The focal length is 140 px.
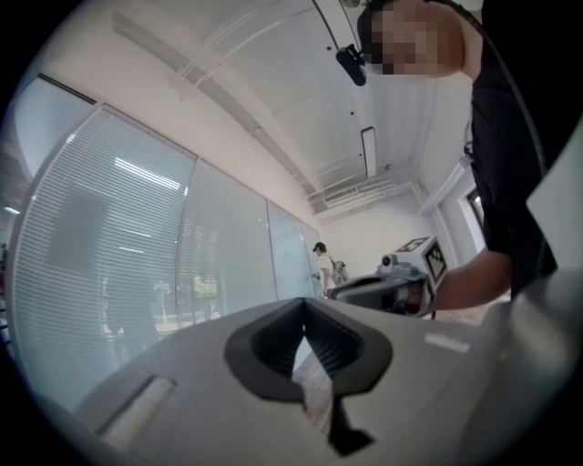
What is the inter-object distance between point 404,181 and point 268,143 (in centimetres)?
324.5

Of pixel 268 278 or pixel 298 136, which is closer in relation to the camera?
pixel 268 278

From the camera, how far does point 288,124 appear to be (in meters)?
1.963

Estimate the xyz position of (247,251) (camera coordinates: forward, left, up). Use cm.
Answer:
(132.3, 45.3, -21.0)

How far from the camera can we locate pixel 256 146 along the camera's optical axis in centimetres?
213.1

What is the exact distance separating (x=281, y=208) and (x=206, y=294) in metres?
1.636

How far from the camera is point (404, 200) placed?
114.28 inches

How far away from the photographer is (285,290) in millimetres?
1625

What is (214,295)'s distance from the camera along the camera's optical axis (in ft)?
2.928

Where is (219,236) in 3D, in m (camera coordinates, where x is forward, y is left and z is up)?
(1.106, 0.628, -0.048)

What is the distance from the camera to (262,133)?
207.9 cm

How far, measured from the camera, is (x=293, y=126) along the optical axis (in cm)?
200.5

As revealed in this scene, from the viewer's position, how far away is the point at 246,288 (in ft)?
3.815

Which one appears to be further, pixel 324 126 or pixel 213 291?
pixel 324 126

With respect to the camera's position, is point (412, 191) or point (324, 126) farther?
point (412, 191)

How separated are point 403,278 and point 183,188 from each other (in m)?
1.332

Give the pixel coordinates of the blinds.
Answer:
(91, 256)

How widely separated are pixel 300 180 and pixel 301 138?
1170 mm
